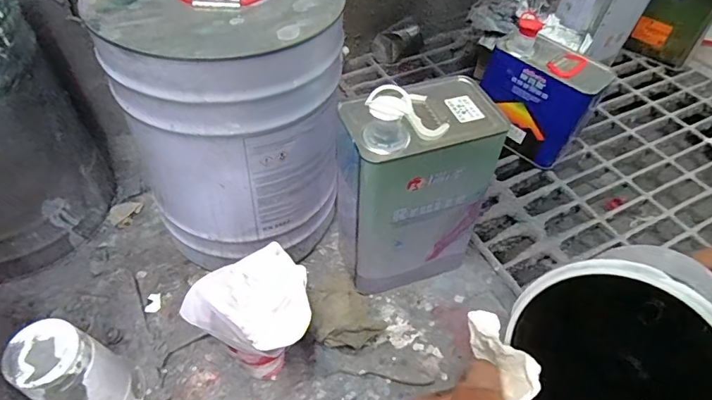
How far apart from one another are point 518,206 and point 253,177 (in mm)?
433

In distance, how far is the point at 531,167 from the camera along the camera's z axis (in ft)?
2.58

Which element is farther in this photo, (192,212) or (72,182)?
(72,182)

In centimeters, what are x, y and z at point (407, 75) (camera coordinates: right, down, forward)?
(10.9, -26.4, 96.8)

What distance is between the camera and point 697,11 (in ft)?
3.18

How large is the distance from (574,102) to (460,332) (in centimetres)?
38.8

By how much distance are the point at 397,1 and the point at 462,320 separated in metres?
0.68

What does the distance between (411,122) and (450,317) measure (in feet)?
0.93

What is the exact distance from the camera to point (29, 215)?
57.5 cm

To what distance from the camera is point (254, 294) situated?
519 millimetres

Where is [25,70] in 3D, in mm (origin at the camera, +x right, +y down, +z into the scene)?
(-370, -145, 511)

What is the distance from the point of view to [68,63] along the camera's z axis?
696mm

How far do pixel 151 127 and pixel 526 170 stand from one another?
59.7 centimetres

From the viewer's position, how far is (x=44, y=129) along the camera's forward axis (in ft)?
1.81

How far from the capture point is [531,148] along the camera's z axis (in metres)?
0.78

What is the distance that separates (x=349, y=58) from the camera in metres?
1.00

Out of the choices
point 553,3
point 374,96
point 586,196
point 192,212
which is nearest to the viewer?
point 374,96

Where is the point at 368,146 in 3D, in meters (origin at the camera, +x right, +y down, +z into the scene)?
(0.012, -0.054, 0.461)

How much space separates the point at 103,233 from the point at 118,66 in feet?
1.15

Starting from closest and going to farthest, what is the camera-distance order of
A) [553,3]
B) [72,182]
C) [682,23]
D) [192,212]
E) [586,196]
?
[192,212], [72,182], [586,196], [682,23], [553,3]

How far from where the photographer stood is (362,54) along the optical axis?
998 mm

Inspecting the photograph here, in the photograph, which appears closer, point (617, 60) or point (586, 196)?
point (586, 196)
